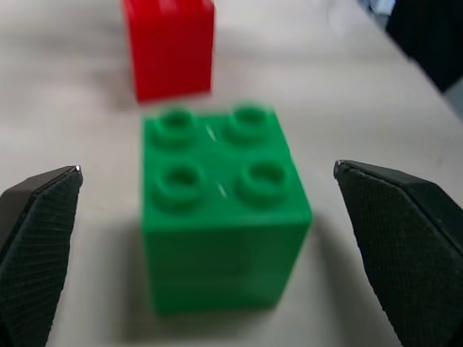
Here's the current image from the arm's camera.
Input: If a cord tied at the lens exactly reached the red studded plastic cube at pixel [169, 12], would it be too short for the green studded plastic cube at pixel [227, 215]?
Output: no
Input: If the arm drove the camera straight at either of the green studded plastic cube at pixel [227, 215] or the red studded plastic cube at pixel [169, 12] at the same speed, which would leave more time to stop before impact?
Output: the red studded plastic cube
